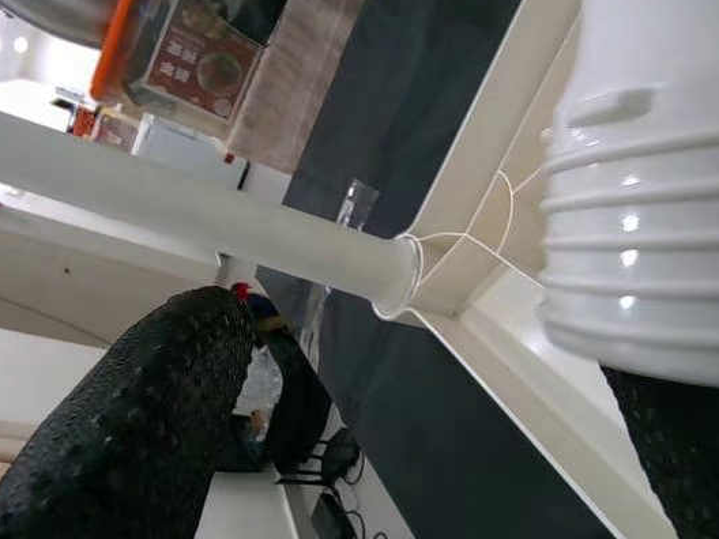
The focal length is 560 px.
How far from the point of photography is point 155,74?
1.029 m

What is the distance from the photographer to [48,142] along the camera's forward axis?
243 millimetres

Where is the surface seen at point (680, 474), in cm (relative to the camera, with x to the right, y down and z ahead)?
(4.0, 2.5, 6.7)

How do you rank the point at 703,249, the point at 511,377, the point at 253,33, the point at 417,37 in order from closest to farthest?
the point at 703,249 < the point at 511,377 < the point at 417,37 < the point at 253,33

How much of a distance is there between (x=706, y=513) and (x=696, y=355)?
0.060ft

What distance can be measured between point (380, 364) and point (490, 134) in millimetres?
165

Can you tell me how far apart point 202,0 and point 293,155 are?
0.322 metres

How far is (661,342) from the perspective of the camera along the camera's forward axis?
0.226ft

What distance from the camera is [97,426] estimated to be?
6.5 centimetres

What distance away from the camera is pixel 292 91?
1064 mm

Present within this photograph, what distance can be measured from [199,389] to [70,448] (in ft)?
0.065

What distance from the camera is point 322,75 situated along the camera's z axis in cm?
106.1

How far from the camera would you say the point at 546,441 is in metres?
0.202

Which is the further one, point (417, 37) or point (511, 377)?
point (417, 37)

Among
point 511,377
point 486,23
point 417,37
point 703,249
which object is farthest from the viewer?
point 417,37

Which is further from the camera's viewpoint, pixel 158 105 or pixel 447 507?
pixel 158 105

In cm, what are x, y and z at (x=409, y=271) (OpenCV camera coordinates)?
(2.8, 0.1, 31.4)

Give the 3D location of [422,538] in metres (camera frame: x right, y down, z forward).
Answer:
(0.033, 0.141, 0.290)

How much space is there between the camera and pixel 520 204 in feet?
0.872

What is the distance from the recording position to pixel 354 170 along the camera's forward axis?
0.498 meters

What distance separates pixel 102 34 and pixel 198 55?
0.594 feet

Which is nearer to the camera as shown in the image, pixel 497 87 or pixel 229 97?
pixel 497 87
